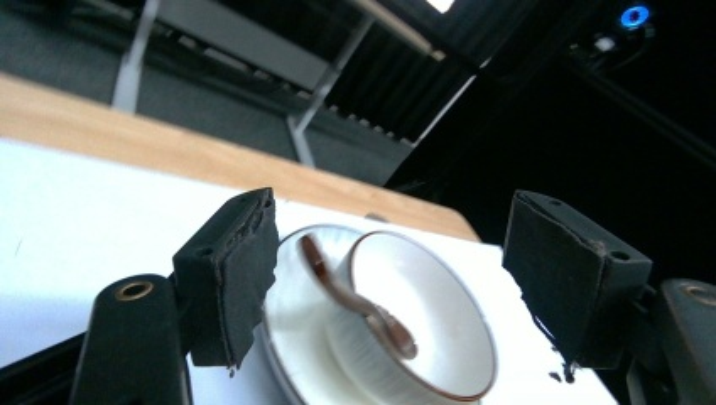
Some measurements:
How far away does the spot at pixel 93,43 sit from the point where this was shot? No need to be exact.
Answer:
140 centimetres
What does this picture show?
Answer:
A robot gripper's black fingers are open on either side of white dishes and a brown spoon on a white table.
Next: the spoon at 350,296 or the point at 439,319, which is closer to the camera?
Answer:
the spoon
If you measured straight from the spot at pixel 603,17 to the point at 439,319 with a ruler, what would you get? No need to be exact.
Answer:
139 centimetres
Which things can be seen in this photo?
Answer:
A white cup or bowl, a brown spoon, a white plate, a white tabletop with a wooden edge, and two black gripper fingers.
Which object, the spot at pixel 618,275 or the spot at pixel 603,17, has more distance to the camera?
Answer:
the spot at pixel 603,17
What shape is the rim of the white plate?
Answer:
Round
